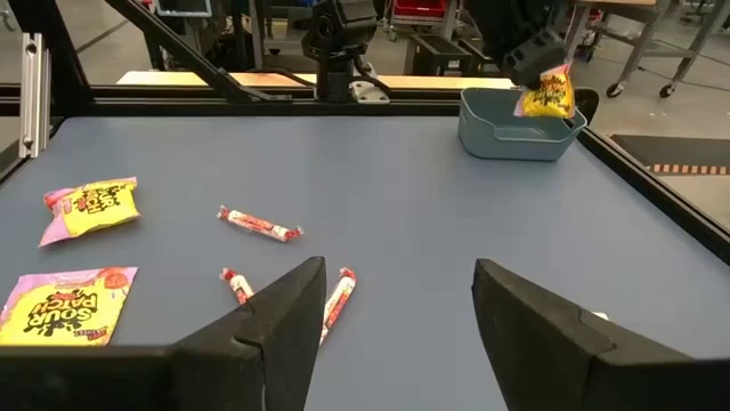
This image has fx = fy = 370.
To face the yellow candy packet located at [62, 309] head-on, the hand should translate 22.8 cm to the left and 10.4 cm down.
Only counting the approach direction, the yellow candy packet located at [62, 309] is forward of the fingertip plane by 12.1 cm.
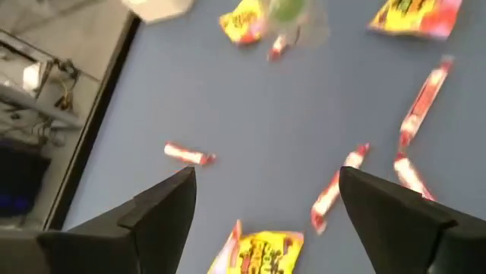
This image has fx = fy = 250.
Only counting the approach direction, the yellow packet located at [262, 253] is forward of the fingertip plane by 7.1 cm.
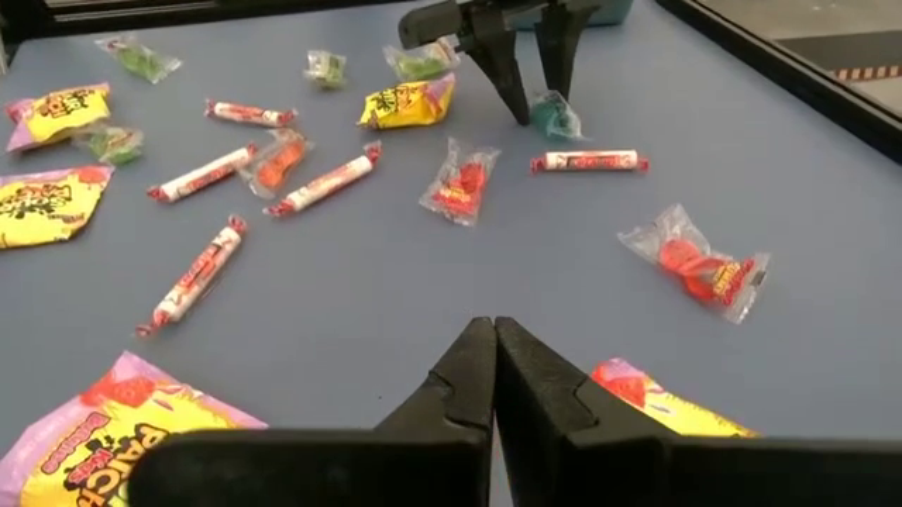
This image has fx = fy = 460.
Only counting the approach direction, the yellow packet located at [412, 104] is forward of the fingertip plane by 27.7 cm.
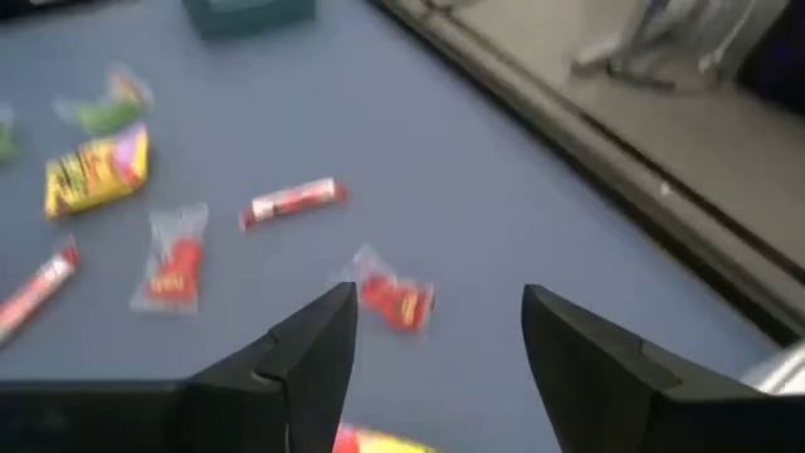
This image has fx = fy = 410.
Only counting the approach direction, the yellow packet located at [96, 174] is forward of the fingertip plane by 19.8 cm.
